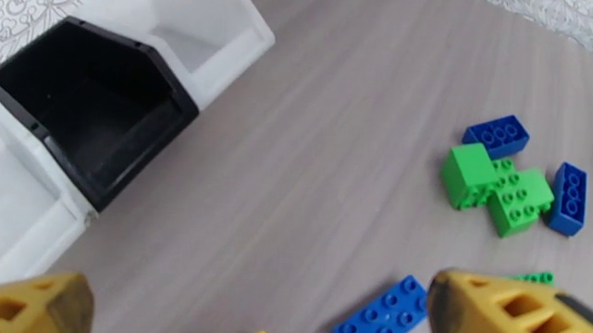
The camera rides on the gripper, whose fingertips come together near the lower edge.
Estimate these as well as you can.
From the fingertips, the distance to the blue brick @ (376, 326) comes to fifteen centimetres.
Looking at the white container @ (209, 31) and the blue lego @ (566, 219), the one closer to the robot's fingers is the blue lego.
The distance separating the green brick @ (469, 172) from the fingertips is twenty-three centimetres.
